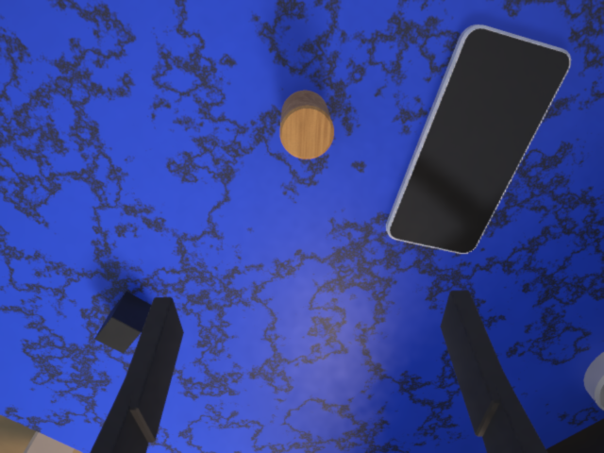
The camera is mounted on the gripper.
Tell me the distance from the viewpoint to the cylinder near x=306, y=125.
Options: 0.115 m | 0.247 m
0.247 m
What distance separates the phone near x=476, y=137 from the block near x=124, y=323?
Options: 0.304 m | 0.438 m
0.304 m
Depth comparison between the block near x=124, y=323 and the spot at x=38, y=109: which is farther?
Options: the block near x=124, y=323 | the spot at x=38, y=109
the block near x=124, y=323
Where along the depth axis is the phone near x=476, y=137, counting from the camera?
Options: 0.144 m | 0.070 m | 0.296 m | 0.034 m
0.296 m
Estimate how far from the lens the spot at x=71, y=343 is.
Options: 0.217 m | 0.389 m
0.389 m
